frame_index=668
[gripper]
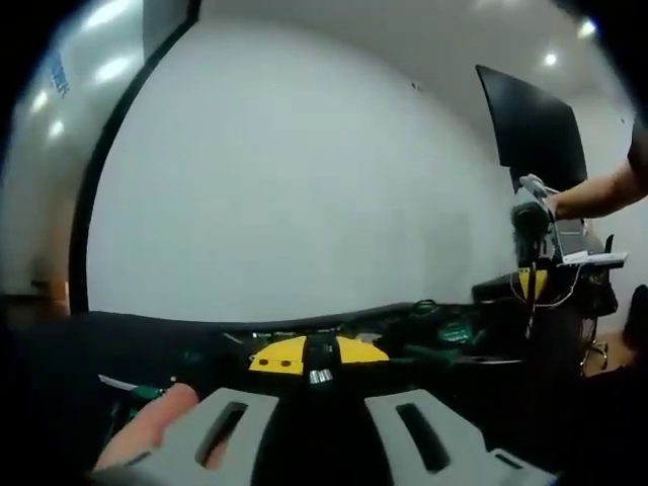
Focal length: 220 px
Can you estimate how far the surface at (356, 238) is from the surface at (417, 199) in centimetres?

44.9 cm

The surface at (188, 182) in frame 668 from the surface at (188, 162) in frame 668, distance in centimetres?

7.3 cm

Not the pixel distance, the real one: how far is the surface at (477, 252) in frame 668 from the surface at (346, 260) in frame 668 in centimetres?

108.6 cm

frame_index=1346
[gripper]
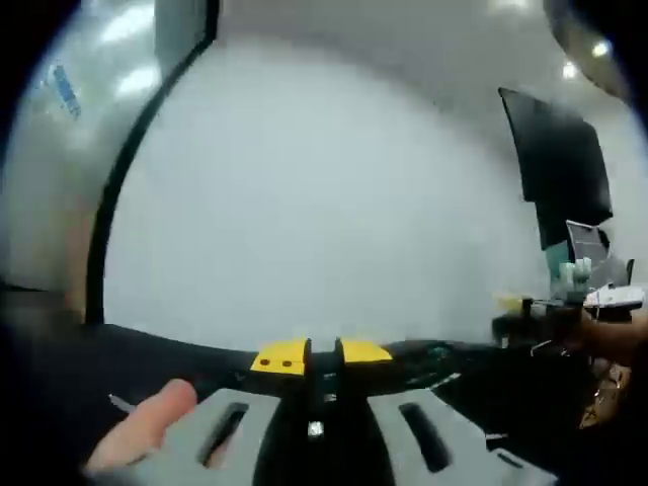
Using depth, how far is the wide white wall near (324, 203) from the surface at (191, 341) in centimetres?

64.0 cm

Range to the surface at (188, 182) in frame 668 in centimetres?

54.2 cm

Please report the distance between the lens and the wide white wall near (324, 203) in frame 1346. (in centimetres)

75.3 cm

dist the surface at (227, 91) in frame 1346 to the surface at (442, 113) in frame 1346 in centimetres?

154.3 cm

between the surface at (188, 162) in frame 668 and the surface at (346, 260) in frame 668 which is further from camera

The surface at (346, 260) in frame 668

